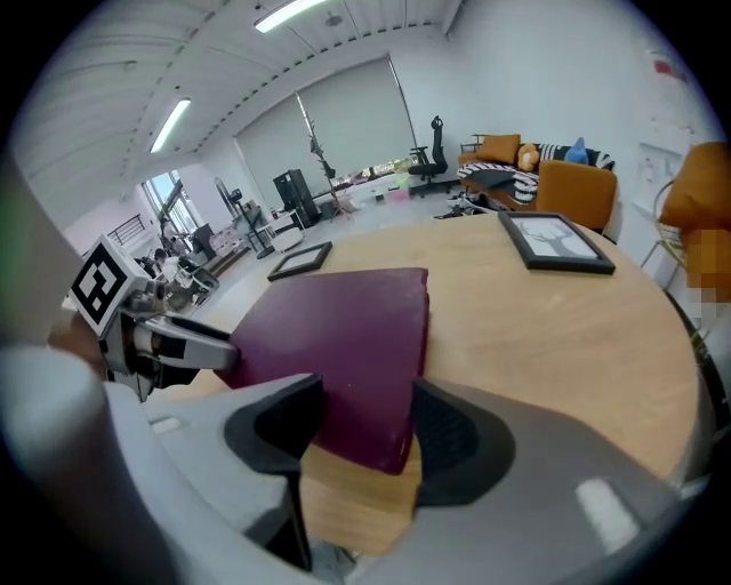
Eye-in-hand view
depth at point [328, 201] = 10 ft
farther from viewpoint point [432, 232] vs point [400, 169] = point [400, 169]
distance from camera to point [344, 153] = 9 ft
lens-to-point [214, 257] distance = 11 ft
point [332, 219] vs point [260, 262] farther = point [332, 219]
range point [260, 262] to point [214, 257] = 7 ft
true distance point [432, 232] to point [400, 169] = 11 ft
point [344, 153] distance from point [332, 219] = 5 ft
